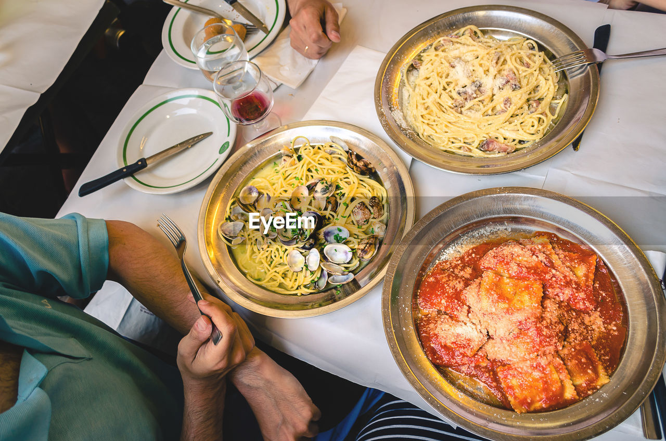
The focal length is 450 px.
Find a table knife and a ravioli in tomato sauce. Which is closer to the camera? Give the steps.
Table knife: pixel (138, 165), depth ≈ 62.9 cm
Ravioli in tomato sauce: pixel (523, 320), depth ≈ 44.8 cm
Depths: 44.8 < 62.9
Closer: ravioli in tomato sauce
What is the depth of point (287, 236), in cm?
55.1
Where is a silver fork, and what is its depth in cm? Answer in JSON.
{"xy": [180, 250], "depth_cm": 56.9}
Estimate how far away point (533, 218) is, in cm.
50.5
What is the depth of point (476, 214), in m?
0.52
